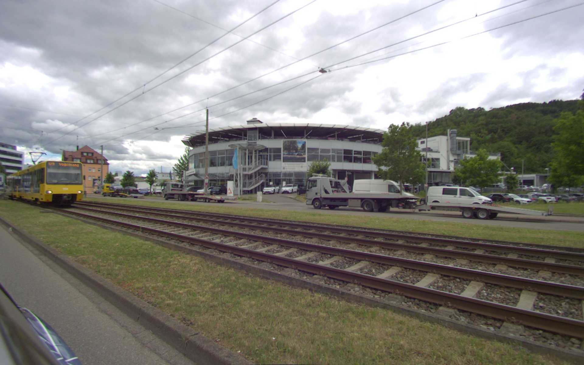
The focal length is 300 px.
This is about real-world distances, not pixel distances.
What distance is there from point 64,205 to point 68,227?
17.9m

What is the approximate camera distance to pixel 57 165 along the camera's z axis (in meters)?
23.8

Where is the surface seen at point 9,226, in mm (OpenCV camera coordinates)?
(-10125, 1593, 11059)

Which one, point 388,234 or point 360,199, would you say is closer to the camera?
point 388,234

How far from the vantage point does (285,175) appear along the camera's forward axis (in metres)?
54.9

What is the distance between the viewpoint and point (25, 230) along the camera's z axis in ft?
33.3

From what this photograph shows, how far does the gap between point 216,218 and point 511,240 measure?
12143 mm

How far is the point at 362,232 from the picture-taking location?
974 centimetres

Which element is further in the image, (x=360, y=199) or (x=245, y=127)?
(x=245, y=127)

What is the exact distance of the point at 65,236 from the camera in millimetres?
8785

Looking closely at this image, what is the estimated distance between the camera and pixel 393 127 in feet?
86.4

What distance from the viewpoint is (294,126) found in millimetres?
54365

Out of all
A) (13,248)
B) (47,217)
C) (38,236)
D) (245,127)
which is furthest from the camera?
(245,127)

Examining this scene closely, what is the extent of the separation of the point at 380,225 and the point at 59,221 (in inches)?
532

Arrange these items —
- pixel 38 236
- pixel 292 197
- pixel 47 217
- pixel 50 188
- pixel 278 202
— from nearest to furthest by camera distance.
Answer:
pixel 38 236, pixel 47 217, pixel 50 188, pixel 278 202, pixel 292 197

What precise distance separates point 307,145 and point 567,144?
128 feet

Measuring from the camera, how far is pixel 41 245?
7191 millimetres

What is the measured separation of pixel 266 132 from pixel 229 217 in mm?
46709

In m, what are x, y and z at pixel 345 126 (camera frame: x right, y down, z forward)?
(10.39, -9.65, 54.70)

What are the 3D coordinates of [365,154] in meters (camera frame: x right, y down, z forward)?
(16.79, -5.54, 65.03)

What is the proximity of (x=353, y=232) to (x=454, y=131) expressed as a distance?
73.2 metres

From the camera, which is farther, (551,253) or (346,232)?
(346,232)

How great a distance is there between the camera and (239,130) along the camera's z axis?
59.3 m
